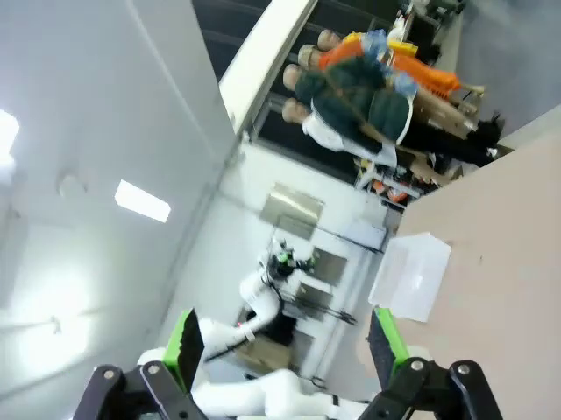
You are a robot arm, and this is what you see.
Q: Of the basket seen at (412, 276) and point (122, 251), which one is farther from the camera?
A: Point (122, 251)
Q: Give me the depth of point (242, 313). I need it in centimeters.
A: 383.2 cm
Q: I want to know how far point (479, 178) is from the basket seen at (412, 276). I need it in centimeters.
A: 33.4 cm
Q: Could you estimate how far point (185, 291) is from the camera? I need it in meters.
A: 3.864 m
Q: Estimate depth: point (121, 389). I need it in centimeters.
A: 8.2 cm
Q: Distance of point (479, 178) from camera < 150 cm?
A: Yes
